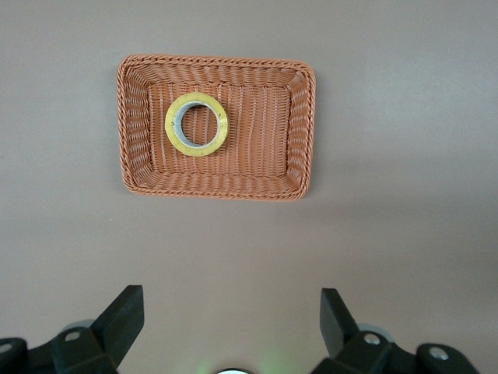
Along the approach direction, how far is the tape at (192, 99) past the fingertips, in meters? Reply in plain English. The forward distance from the fingertips along the gripper's axis to the tape at (192, 99) is 0.380 m.
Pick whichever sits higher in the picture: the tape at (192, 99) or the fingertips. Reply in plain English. In the picture, the tape at (192, 99) appears higher than the fingertips.
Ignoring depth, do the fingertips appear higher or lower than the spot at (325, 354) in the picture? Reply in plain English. The fingertips are higher in the picture.
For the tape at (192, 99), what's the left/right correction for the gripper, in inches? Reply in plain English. To line the gripper up with the tape at (192, 99), it needs to move 3.7 in left.
